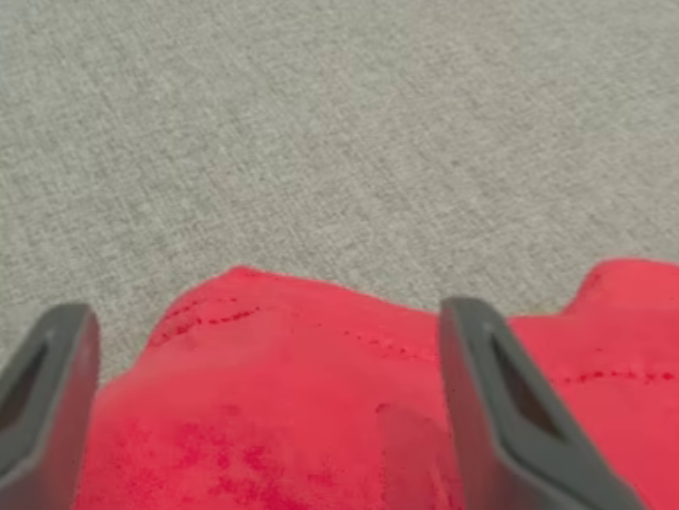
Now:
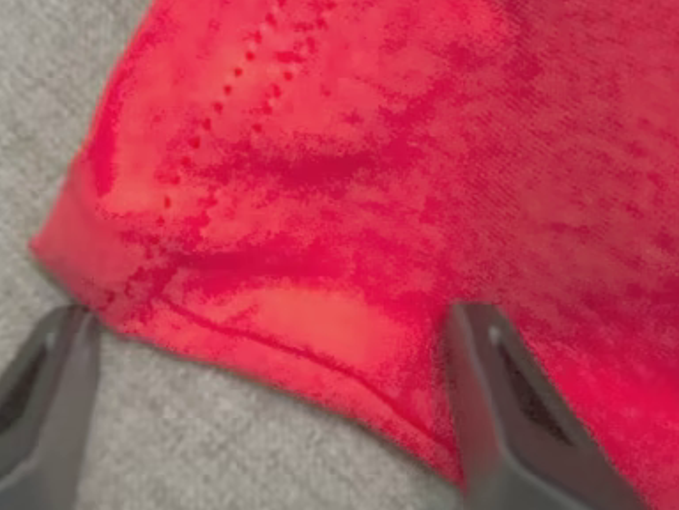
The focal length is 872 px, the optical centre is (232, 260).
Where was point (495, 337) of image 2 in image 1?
moved
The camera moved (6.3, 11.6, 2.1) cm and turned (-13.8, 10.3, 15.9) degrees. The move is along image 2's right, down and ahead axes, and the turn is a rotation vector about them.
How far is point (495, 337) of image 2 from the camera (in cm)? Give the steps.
Same point in image 1: it moved, so can't triangulate
Depth by eye ≈ 9.4 cm
